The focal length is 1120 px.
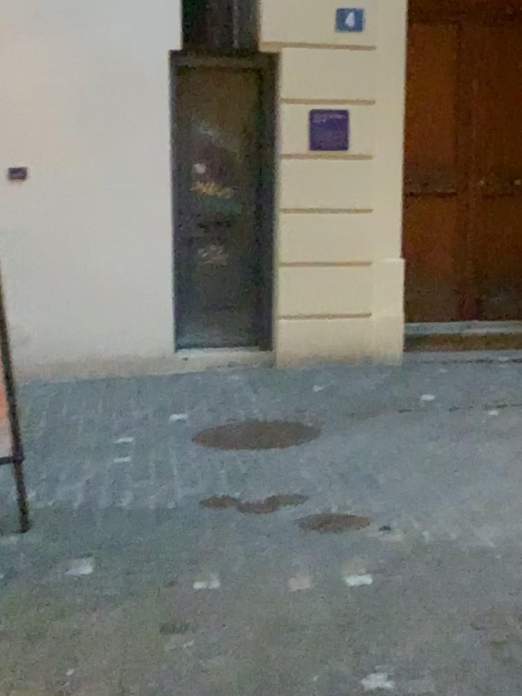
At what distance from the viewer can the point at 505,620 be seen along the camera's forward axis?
11.0 ft

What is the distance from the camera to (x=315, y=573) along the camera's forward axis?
3825mm

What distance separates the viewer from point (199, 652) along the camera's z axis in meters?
3.22

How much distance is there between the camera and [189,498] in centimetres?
477

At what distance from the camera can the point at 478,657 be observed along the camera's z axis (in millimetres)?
3107
